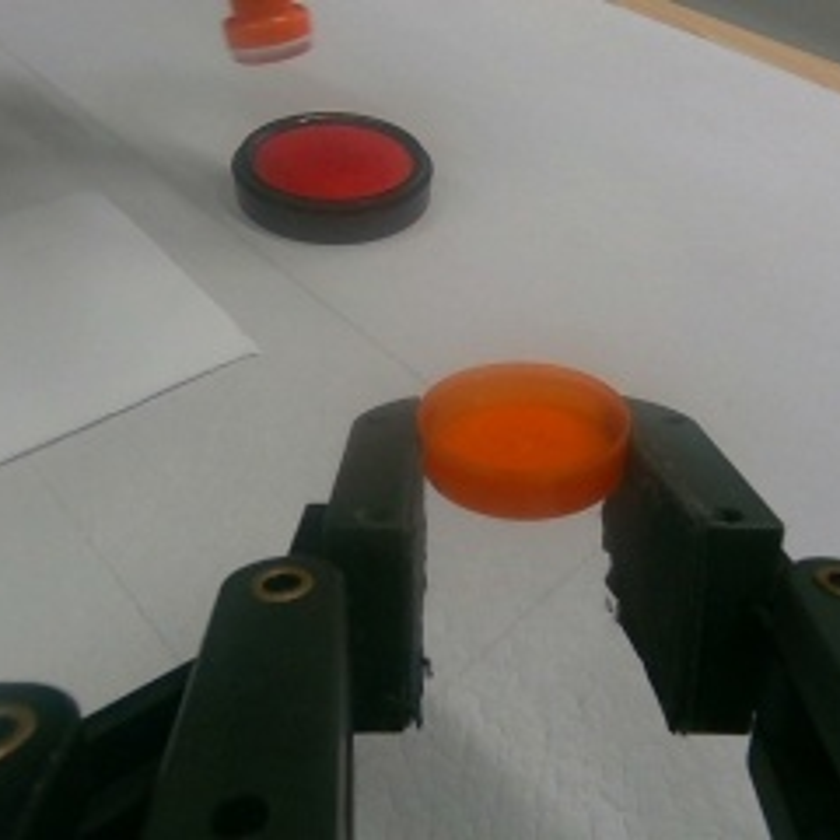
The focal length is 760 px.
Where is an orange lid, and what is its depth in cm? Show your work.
Position in the image: (526, 425)
Edges: (421, 441), (624, 441)
Apparent size = 624 - 421 = 203 px
Real size ≈ 2.2 cm
Distance from the camera = focal length * real size / apparent size = 760 * 2.2 / 203 = 8.2 cm
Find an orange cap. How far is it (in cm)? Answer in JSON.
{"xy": [267, 43], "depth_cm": 21.8}
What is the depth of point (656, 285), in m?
0.25
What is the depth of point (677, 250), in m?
0.26
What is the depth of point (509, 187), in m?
0.28
